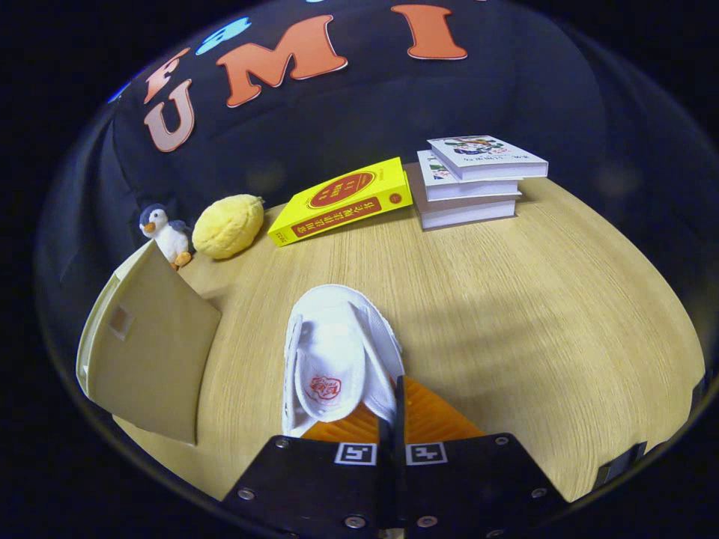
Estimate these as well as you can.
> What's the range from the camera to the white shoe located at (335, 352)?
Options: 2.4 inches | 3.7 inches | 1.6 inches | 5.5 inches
5.5 inches
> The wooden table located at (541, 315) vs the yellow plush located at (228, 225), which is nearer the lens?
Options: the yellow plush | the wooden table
the wooden table
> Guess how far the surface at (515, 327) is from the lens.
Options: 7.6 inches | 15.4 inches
7.6 inches
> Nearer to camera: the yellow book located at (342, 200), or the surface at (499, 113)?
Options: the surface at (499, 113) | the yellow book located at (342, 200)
the yellow book located at (342, 200)
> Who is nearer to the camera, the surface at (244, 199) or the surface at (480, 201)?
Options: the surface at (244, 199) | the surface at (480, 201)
the surface at (480, 201)
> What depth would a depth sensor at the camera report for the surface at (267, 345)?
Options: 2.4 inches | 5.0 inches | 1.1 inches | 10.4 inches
10.4 inches
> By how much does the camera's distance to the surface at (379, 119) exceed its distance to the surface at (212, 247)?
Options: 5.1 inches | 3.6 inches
3.6 inches
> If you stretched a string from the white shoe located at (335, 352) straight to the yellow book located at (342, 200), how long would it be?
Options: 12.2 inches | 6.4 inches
12.2 inches
